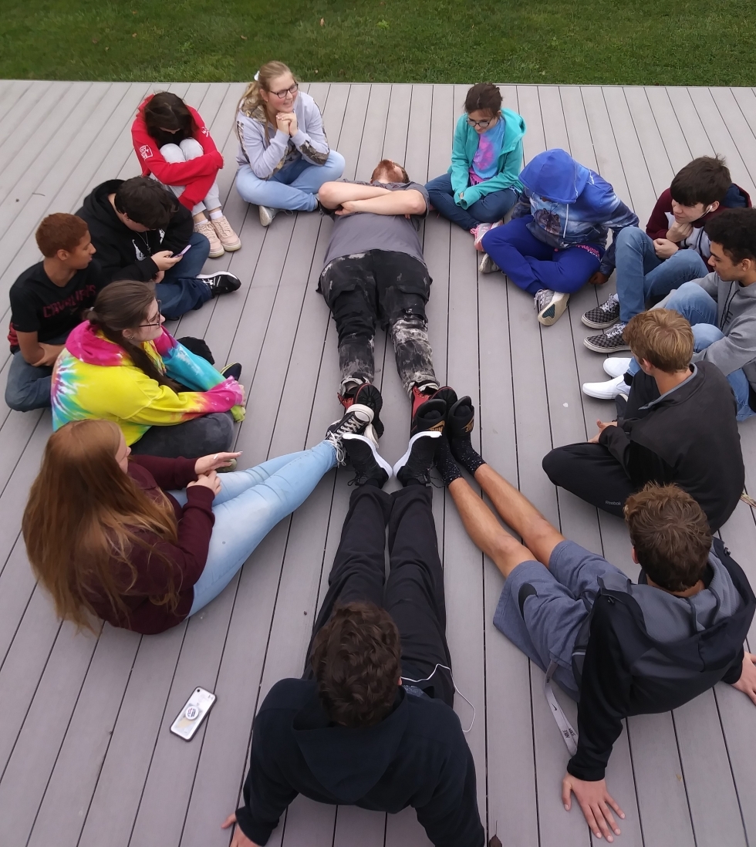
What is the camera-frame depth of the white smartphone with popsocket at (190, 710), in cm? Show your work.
Edges: (207, 690), (178, 736)
Real size across the line of sight ≈ 18.4 cm
Apparent size = √((207 − 178)² + (736 − 690)²) = 54 px
Focal length ≈ 640 px
Depth = focal length × real size / apparent size = 640 × 18.4 / 54 = 218.1 cm
